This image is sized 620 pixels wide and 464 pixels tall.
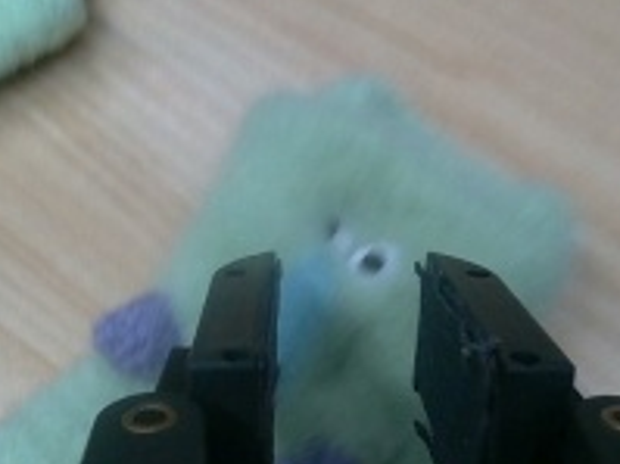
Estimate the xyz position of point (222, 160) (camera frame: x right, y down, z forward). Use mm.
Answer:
(-21, -17, 160)

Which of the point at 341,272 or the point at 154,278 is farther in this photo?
the point at 154,278

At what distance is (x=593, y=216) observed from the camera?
0.504ft

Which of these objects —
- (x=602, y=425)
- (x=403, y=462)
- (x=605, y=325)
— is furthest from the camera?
(x=605, y=325)

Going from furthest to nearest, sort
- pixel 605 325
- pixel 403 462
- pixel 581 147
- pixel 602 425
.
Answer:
1. pixel 581 147
2. pixel 605 325
3. pixel 403 462
4. pixel 602 425

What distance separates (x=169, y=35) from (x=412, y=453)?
0.127m

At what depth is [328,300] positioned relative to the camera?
0.326 ft

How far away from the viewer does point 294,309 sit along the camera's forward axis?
0.325 ft

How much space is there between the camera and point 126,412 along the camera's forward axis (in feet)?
0.228

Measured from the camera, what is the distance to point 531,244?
0.339 ft

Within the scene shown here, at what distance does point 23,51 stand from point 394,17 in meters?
0.092

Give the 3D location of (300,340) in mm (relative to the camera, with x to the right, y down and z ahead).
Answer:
(-1, 16, 98)

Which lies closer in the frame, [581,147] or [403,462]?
[403,462]

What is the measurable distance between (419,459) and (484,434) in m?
0.029

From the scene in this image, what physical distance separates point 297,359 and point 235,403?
29 mm

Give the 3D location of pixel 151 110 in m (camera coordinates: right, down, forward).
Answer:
(-0.039, -0.029, 0.167)

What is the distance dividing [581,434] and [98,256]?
112 mm

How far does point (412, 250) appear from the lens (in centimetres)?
10.1

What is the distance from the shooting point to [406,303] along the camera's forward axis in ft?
0.325

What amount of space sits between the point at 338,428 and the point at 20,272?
0.288 feet

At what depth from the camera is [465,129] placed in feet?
0.539

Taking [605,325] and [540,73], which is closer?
[605,325]

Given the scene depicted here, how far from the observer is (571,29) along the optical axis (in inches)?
7.02
